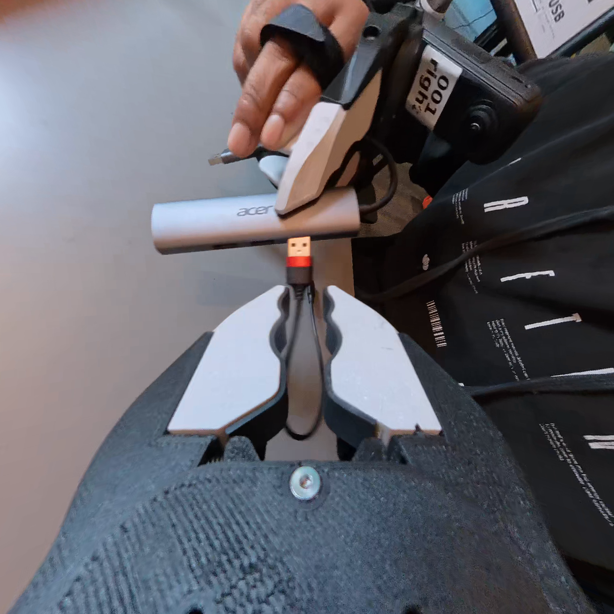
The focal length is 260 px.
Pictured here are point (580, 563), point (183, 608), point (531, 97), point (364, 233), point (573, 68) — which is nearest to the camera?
point (183, 608)

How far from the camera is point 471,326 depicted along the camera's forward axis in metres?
0.24

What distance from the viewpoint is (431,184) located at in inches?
14.06

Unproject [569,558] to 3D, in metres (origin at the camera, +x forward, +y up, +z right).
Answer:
(0.173, -0.169, 0.177)

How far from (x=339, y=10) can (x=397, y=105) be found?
0.214 ft

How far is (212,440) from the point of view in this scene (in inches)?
2.43

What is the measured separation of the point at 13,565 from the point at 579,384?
14.11 inches

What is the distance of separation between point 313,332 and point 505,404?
0.17 meters

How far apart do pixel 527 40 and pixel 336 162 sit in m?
0.60

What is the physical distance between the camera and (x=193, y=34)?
26.7cm

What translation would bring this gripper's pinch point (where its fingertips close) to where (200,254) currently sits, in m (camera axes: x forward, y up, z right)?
(0.074, 0.035, -0.090)

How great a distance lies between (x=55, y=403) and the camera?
5.96 inches

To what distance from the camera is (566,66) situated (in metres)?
0.24

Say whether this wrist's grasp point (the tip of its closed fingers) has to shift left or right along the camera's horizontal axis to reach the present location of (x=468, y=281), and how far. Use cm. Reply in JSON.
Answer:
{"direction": "right", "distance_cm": 15.7}

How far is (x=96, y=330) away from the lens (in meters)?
0.17

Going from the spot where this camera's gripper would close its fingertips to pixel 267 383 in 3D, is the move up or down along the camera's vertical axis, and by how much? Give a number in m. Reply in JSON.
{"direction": "down", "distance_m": 0.031}

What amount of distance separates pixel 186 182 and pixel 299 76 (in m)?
0.14

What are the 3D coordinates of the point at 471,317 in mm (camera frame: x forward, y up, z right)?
(243, -9, 155)

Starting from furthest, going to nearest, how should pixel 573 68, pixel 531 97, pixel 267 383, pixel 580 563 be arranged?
1. pixel 573 68
2. pixel 580 563
3. pixel 531 97
4. pixel 267 383

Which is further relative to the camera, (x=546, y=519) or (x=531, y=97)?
(x=546, y=519)

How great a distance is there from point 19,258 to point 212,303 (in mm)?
116

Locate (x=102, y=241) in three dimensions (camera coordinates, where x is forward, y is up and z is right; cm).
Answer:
(18.3, 4.6, -14.5)

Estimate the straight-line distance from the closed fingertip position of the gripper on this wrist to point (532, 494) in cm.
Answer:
22.7

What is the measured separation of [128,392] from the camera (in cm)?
17.0

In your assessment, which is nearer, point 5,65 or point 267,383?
point 267,383

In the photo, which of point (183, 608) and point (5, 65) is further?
point (5, 65)

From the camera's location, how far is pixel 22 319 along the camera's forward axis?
152mm
